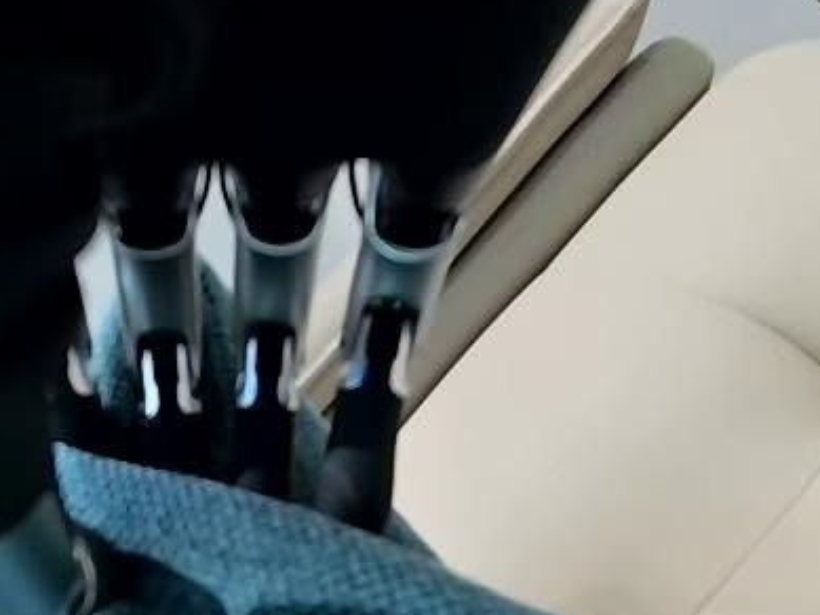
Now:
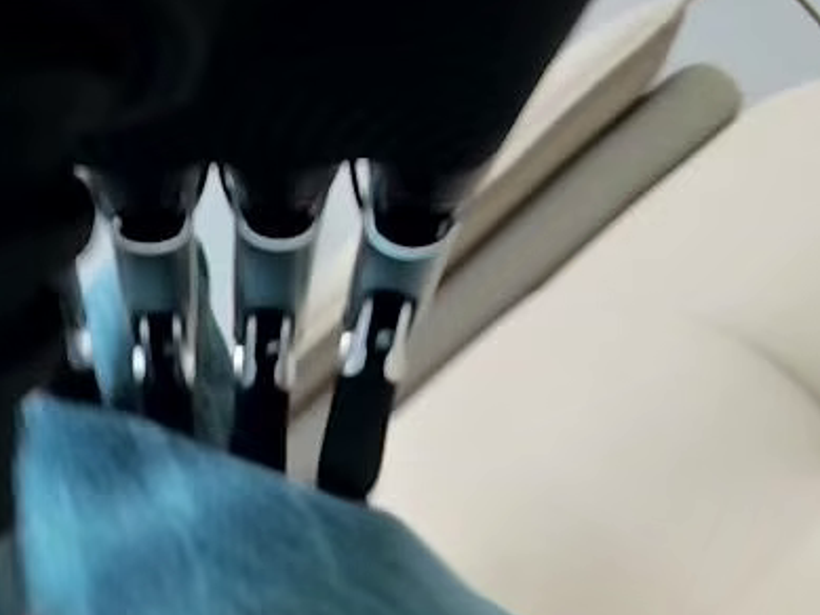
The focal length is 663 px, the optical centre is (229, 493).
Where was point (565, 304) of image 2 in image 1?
[566, 287]
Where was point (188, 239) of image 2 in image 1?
on the gripper
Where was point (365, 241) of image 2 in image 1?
on the gripper
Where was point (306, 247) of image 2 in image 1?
on the gripper
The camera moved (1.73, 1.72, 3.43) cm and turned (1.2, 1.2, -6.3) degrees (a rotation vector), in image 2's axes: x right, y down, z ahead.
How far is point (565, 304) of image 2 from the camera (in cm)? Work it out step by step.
Same point in image 1: (566, 287)
Lens distortion: small
With the camera's turn undone = (566, 287) rotated by (-1.2, -1.2, 6.3) degrees = (566, 341)
Disparity in y = 341 - 304 = 37 px
Pixels from centre = 341 - 493 = -152 px
Depth = (focal length * move down - pixels from centre * move ahead) / disparity = (663 * 1.72 - (-152) * 3.43) / 37 = (1140.36 - (-521.36)) / 37 = 1661.72 / 37 = 44.9 cm
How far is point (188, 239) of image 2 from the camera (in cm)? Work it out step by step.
Same point in image 1: it moves with the camera, so can't triangulate
Depth: about 12.8 cm
